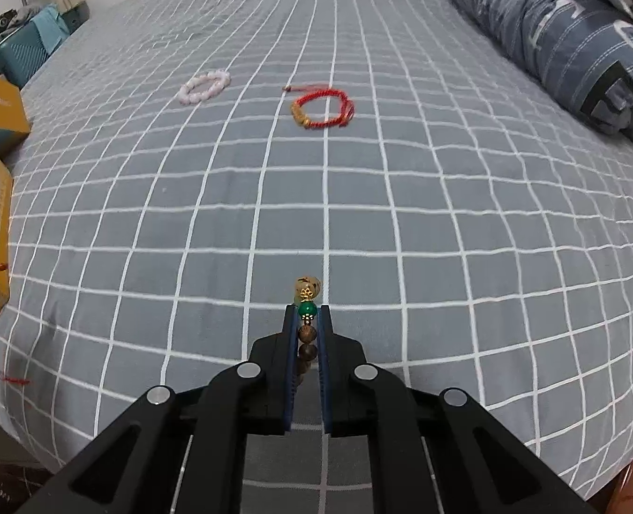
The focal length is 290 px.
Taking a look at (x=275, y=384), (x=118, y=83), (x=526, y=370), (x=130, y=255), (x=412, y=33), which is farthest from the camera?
(x=412, y=33)

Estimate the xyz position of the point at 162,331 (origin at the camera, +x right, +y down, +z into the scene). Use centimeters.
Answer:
(-9.9, 4.9, 16.4)

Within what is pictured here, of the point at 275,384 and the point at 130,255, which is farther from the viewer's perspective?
the point at 130,255

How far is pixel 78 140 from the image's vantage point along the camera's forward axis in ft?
0.870

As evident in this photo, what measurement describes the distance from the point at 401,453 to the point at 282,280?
14.0 centimetres

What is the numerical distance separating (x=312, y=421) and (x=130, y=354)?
0.406ft

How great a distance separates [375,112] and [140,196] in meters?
0.237

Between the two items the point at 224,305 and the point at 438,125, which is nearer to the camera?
the point at 224,305

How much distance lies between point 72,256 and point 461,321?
1.020ft

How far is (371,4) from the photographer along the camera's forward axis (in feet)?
1.650

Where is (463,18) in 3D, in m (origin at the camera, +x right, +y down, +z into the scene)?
(0.408, -0.644, 0.505)

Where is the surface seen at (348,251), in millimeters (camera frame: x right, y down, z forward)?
(21, -3, 192)

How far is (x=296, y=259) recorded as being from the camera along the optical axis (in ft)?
0.618

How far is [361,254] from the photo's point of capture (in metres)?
0.191

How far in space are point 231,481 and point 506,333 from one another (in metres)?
0.188

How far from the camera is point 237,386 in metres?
0.072

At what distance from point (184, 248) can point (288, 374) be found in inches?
5.71

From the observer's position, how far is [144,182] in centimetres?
22.0

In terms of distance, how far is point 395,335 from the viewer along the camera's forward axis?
16.5 centimetres

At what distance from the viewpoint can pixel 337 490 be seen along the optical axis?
0.388 feet

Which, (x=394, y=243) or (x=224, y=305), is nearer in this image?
(x=224, y=305)

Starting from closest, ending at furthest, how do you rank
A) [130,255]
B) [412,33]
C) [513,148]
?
[130,255] → [513,148] → [412,33]

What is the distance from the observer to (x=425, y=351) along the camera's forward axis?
16.0 cm
